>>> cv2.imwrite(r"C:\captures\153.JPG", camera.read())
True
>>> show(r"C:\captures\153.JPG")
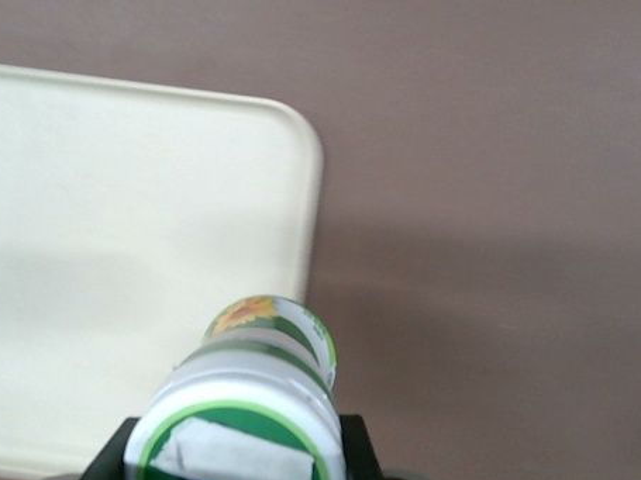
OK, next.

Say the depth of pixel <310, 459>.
0.117m

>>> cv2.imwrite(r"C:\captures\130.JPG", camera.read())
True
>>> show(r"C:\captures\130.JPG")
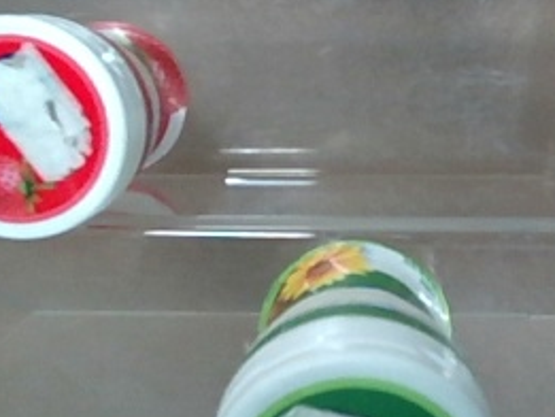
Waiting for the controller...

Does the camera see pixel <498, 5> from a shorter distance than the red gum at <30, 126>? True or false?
false

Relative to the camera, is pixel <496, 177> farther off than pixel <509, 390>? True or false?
true

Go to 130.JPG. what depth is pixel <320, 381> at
0.145m

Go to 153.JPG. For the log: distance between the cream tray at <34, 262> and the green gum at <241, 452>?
0.275m

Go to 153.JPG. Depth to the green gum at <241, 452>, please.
0.116m

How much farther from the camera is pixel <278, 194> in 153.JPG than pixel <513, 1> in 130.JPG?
0.060m

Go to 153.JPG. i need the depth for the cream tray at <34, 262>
0.333m

